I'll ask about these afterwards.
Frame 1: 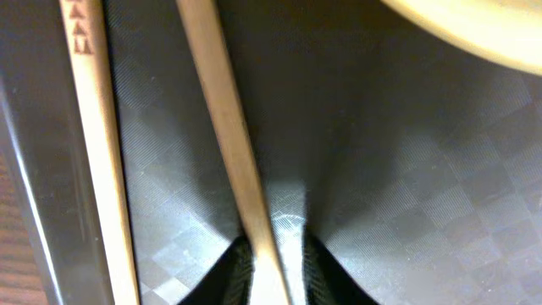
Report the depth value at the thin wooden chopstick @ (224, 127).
About 2.9 in
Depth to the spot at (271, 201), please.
About 3.4 in
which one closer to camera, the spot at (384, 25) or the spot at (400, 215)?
The spot at (384, 25)
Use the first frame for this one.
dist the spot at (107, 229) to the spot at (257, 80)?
About 2.7 in
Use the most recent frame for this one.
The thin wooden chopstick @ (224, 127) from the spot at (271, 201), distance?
About 1.1 in
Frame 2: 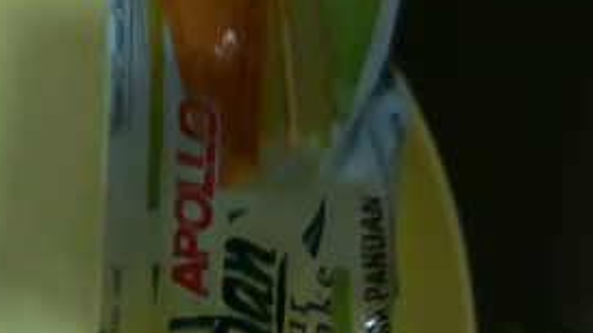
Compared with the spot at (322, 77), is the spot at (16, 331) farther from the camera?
Yep
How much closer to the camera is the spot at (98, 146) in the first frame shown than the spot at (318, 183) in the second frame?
1.3 in
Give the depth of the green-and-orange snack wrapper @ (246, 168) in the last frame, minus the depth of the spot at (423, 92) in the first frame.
1.4 in
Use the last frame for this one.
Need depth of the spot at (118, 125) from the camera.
About 4.0 in
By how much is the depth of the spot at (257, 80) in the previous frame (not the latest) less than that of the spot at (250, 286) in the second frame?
1.5 in
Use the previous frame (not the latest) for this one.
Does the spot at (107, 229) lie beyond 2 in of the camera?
Yep
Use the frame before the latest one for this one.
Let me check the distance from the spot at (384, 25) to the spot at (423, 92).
About 0.8 in
